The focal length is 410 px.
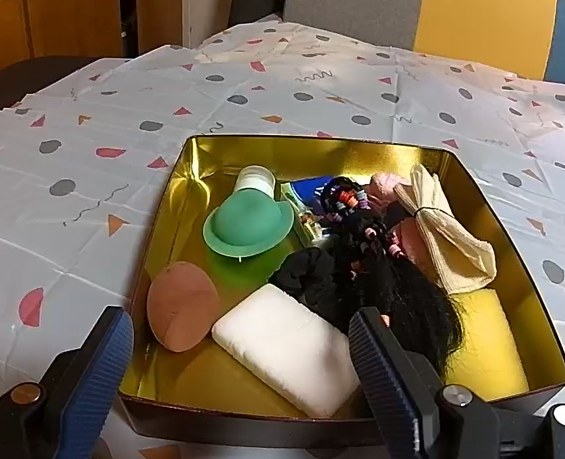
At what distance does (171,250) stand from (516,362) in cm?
27.9

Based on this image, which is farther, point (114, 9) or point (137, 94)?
point (114, 9)

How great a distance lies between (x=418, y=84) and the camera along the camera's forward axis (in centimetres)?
67.2

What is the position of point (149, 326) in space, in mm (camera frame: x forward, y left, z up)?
(244, 83, -63)

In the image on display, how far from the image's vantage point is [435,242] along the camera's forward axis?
28.4 cm

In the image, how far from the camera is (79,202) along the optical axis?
14.47 inches

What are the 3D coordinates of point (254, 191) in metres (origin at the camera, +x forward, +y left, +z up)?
(0.335, 0.023, 0.031)

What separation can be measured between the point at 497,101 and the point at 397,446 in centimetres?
82.4

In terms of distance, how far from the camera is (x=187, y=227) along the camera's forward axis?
0.353 metres

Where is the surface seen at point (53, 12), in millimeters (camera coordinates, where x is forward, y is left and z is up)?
(818, 581, 556)

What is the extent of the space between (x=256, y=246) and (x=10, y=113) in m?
0.478

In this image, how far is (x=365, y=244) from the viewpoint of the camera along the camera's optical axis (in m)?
0.283

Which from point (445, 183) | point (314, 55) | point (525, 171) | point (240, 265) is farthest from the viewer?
point (314, 55)

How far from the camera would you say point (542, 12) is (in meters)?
0.811

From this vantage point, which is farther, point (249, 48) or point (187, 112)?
point (249, 48)

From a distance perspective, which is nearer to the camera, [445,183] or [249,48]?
[445,183]

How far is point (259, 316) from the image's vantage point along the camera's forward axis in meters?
0.266

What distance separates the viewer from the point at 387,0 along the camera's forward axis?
3.098 feet

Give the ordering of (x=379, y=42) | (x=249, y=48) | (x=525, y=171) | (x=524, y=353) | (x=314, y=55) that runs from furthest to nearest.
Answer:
(x=379, y=42) → (x=249, y=48) → (x=314, y=55) → (x=525, y=171) → (x=524, y=353)

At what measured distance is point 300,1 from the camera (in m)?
1.020

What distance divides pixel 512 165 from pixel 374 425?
1.538 feet

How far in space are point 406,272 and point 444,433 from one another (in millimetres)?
184

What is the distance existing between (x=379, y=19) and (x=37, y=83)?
2.810 ft
